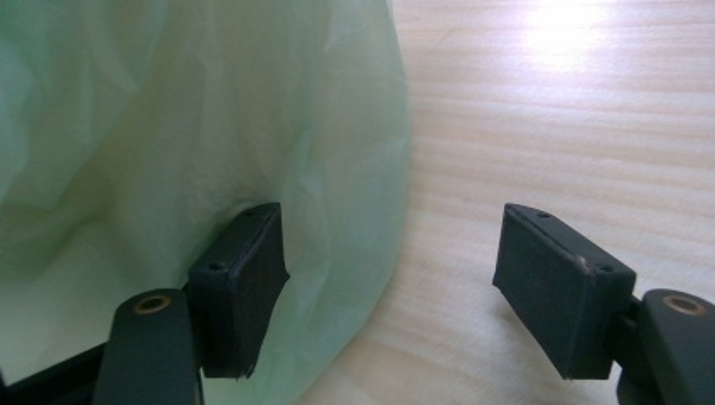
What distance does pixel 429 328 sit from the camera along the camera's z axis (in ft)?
0.40

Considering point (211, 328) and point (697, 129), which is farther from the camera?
point (697, 129)

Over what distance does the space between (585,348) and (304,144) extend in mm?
77

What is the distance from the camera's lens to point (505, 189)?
136 millimetres

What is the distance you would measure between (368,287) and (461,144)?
75 mm

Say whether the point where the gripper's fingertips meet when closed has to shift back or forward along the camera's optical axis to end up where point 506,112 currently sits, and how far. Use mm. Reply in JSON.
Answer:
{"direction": "forward", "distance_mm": 41}

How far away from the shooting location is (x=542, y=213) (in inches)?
3.47

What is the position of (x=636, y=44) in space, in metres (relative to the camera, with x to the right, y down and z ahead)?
(0.114, -0.064, 0.148)

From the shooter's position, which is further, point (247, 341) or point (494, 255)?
point (494, 255)

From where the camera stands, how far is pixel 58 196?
0.06 meters

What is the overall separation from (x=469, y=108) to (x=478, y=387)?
11.0 cm

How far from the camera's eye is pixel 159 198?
0.07 meters

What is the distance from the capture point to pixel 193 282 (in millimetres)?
65

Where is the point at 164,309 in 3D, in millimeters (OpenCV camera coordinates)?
(-33, 18, 63)

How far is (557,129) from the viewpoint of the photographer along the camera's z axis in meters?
0.14

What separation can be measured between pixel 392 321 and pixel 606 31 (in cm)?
15.2

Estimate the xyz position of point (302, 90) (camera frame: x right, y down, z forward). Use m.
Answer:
(-0.013, -0.028, 0.091)

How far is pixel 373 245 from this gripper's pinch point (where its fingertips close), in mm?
11

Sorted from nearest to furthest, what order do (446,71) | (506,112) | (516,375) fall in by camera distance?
(516,375)
(506,112)
(446,71)

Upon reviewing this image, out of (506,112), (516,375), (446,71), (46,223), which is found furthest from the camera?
(446,71)

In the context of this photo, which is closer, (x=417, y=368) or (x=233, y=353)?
(x=233, y=353)

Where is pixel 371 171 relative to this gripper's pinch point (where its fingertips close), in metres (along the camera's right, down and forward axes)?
(-0.004, -0.017, 0.011)

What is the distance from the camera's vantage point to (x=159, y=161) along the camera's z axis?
71mm

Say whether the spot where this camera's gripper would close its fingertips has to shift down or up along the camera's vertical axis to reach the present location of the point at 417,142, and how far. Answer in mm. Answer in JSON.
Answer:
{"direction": "up", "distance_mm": 33}

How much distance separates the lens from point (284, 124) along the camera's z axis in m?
0.09

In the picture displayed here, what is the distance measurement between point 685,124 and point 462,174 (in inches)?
2.97

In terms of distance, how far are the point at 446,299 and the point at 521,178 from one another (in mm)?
54
